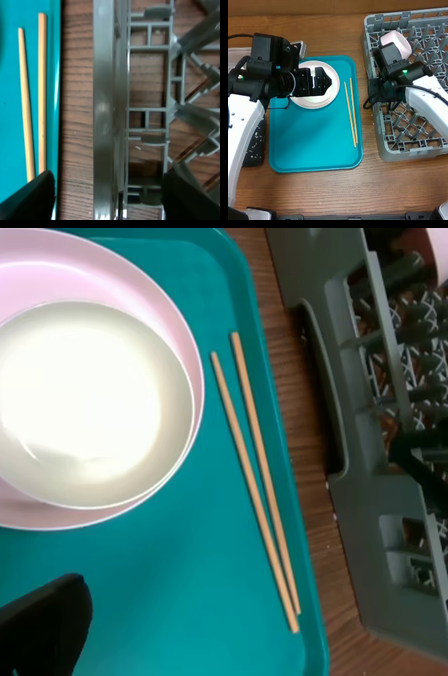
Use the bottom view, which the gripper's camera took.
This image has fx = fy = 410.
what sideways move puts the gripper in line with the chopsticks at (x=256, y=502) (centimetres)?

left: 2.1cm

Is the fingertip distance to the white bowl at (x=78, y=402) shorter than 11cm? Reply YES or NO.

NO

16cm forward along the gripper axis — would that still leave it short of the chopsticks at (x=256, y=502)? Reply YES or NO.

YES

